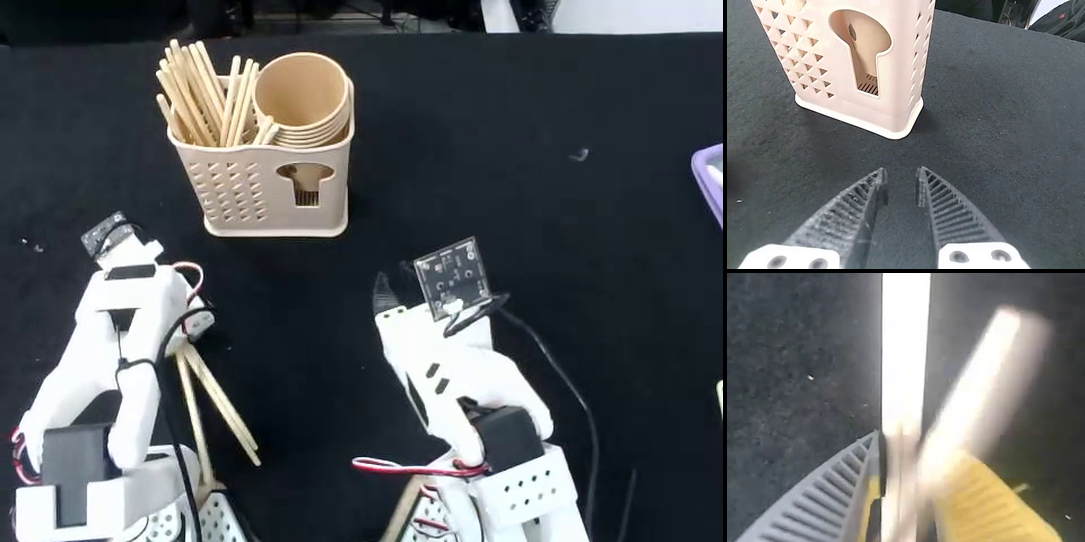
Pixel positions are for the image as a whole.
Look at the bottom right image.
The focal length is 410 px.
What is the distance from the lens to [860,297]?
0.339 feet

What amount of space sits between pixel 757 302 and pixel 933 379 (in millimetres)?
49

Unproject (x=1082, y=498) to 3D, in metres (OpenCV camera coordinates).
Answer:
(0.058, 0.030, 0.134)

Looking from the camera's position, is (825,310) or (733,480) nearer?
(825,310)

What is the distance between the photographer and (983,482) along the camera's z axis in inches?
4.22

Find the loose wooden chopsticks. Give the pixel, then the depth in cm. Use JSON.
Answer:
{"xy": [904, 337], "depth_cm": 10.7}

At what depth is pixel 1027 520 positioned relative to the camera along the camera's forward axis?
93 mm

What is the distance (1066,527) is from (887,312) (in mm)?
95

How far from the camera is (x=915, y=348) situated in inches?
4.26

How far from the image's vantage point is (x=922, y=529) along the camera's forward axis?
0.133 m

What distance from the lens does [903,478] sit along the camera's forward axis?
0.122 metres

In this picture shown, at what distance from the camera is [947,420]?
117mm

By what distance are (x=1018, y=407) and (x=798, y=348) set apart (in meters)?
0.063

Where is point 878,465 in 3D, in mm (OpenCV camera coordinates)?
(-7, 16, 114)

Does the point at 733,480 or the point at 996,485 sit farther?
the point at 733,480

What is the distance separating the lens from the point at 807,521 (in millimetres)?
94

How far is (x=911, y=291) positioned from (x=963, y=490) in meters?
0.052
